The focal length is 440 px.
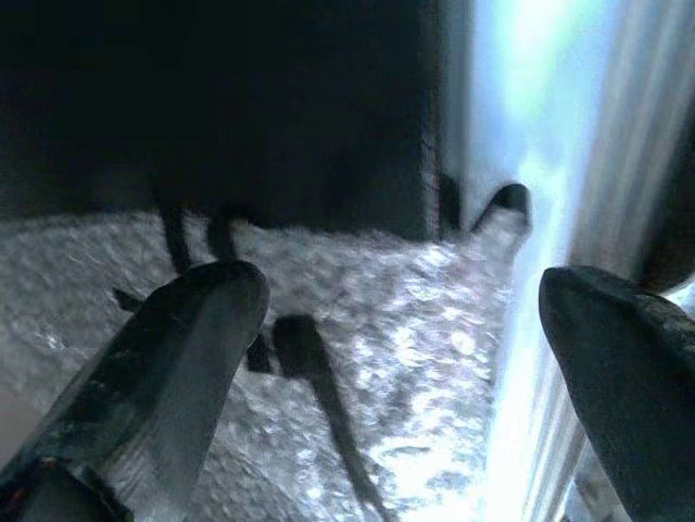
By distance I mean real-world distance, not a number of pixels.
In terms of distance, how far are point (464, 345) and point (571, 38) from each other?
0.247 feet

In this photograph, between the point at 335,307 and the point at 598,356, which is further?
the point at 335,307

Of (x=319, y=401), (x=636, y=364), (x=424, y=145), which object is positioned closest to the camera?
(x=636, y=364)

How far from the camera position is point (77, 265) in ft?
0.46

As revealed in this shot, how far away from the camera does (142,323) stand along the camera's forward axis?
66mm

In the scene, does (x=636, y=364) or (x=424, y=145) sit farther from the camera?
(x=424, y=145)

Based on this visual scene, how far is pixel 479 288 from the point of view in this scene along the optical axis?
109 mm

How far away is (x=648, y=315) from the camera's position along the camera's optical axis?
0.223 ft

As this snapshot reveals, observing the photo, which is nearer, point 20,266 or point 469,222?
point 469,222

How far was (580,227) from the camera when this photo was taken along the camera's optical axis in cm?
10.9

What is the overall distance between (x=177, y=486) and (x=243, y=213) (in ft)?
0.21

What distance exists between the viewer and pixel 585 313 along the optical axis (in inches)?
3.24

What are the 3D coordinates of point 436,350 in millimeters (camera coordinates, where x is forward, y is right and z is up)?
(118, 23, -26)

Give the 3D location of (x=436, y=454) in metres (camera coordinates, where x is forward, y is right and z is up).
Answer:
(0.142, 0.028, -0.065)

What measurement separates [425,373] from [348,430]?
1.45 inches

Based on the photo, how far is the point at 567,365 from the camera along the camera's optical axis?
8.9 cm

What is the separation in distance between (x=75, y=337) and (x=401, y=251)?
0.12 meters

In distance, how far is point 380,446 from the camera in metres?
0.14

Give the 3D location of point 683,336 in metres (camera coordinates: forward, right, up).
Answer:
(0.064, 0.049, -0.012)

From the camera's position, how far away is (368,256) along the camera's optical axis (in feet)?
0.35

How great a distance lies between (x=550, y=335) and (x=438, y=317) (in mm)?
27

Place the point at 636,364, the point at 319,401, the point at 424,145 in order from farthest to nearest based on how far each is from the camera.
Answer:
the point at 319,401 > the point at 424,145 > the point at 636,364
